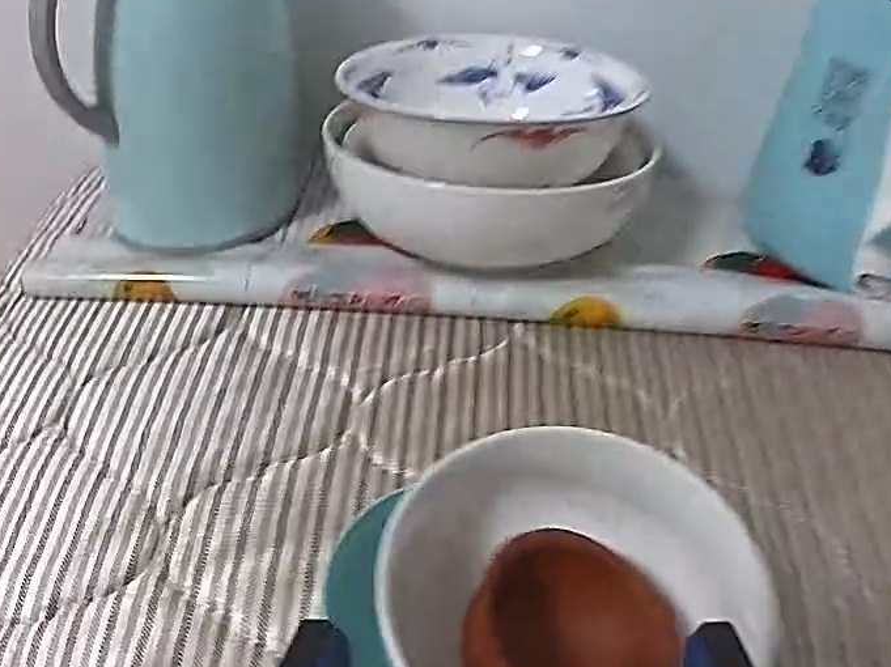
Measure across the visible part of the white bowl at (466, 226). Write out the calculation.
Real size: about 16.7 cm
Edges: (333, 180), (640, 205)
Size in pixels = sqrt((640 - 333)^2 + (205 - 180)^2) = 308 px
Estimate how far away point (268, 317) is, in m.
0.422
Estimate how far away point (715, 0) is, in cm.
48.8
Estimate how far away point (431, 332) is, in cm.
42.6
